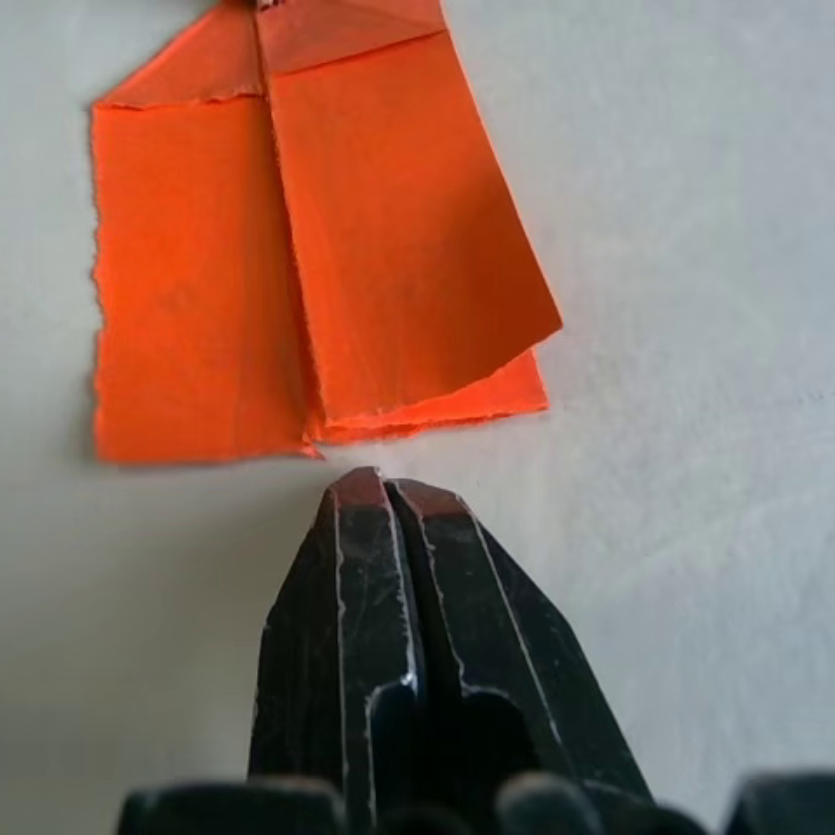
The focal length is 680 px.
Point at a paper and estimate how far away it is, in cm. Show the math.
Position in the image: (319, 277)
Endpoints: (99, 232), (520, 227)
Size in the image = √((520 − 99)² + (232 − 227)²) = 421 px
Physical size ≈ 7.7 cm
Distance = focal length × physical size ÷ size in the image = 680 × 7.7 ÷ 421 = 12.4 cm
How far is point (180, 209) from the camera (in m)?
0.128
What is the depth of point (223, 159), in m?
0.131
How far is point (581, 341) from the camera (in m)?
0.112
